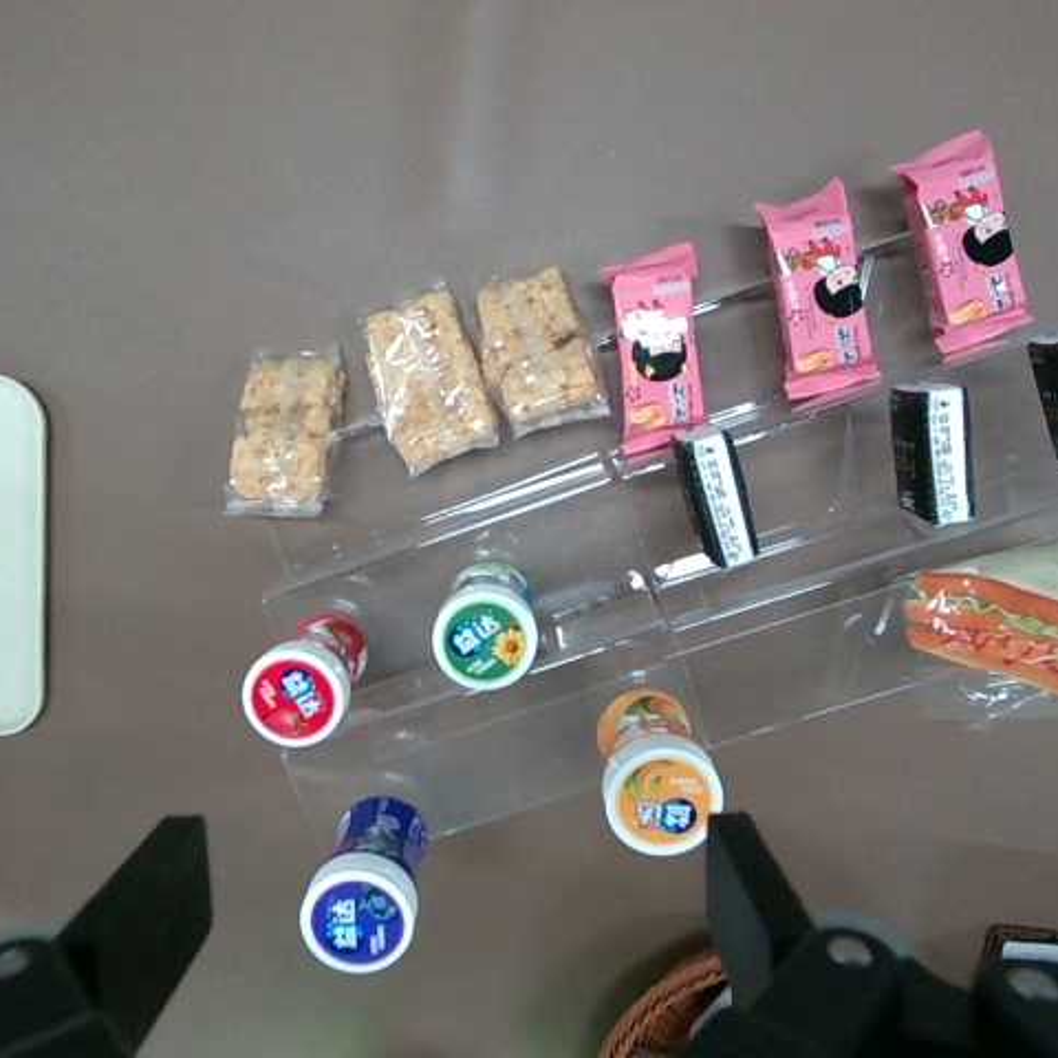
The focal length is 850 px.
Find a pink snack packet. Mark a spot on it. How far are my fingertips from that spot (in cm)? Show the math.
Where the fingertips would meet: at (465, 822), depth: about 15.5 cm
Pink snack packet: at (957, 219), depth: about 50.6 cm
Forward = object depth - fingertip depth = 50.6 - 15.5 = 35.1 cm
Right of the fingertips: about 27.3 cm
Down from the fingertips: about -24.0 cm
Total distance = sqrt(forward^2 + right^2 + down^2) = sqrt(35.1^2 + 27.3^2 + (-24.0)^2) = 50.5 cm
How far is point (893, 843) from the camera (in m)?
0.640
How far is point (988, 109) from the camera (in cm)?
55.6
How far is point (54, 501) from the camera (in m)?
0.612
